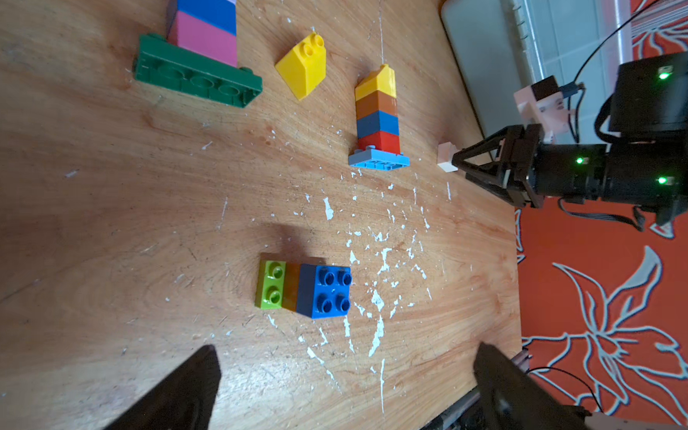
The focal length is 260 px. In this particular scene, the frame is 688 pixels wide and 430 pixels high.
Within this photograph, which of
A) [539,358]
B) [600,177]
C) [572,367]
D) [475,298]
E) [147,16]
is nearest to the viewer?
[147,16]

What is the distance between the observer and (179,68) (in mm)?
143

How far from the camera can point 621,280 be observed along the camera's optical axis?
22.00 inches

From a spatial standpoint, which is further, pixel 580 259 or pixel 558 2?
pixel 580 259

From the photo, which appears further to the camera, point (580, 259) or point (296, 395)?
point (580, 259)

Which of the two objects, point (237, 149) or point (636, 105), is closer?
point (237, 149)

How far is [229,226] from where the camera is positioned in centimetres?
18.0

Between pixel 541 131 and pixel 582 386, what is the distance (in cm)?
62.1

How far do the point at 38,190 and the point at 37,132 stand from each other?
0.085ft

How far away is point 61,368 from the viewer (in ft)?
0.405

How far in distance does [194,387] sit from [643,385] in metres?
0.837

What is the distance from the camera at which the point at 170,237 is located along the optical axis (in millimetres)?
156

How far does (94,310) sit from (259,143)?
13.2cm

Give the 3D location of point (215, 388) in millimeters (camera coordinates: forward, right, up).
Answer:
(100, -49, -61)

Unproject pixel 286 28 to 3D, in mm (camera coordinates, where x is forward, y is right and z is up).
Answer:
(221, -50, 151)

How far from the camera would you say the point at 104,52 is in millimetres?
139

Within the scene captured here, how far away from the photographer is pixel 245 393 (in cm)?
18.1

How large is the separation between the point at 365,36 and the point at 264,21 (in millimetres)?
132

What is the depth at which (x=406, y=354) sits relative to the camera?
0.310 m

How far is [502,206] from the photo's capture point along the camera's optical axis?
1.982 feet

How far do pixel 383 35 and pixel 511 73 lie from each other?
244 millimetres

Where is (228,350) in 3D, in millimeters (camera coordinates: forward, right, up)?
(175, -77, -84)

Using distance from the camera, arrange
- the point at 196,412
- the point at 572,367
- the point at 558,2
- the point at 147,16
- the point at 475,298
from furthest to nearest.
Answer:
the point at 572,367 > the point at 475,298 > the point at 558,2 > the point at 147,16 > the point at 196,412
